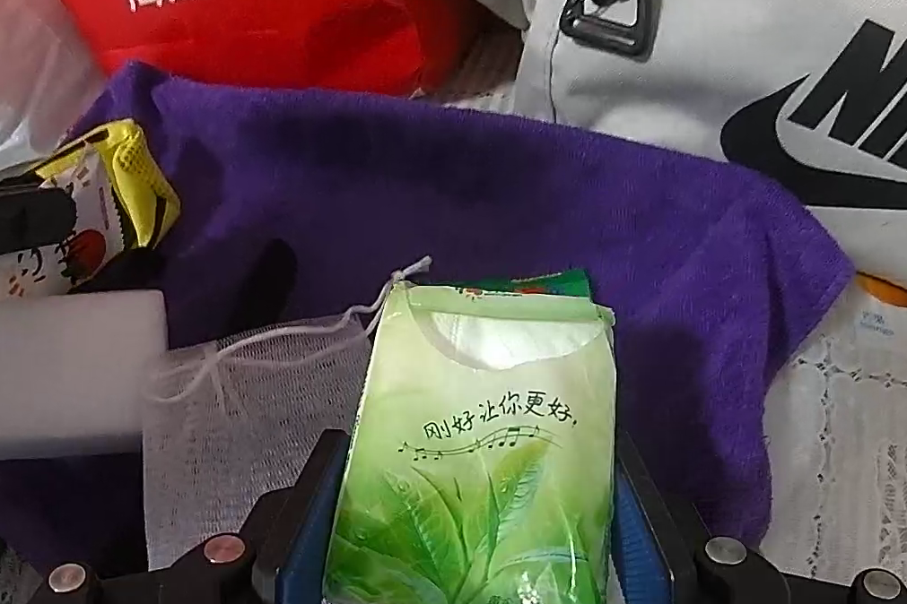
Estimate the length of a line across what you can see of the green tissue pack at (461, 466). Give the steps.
Physical span ≈ 5.1 cm
Opposite edges: (348, 458), (612, 478)
Span in pixels = √((612 - 348)² + (478 - 458)²) = 265 px
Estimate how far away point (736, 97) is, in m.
0.15
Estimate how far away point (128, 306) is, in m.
0.16
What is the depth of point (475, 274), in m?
0.20
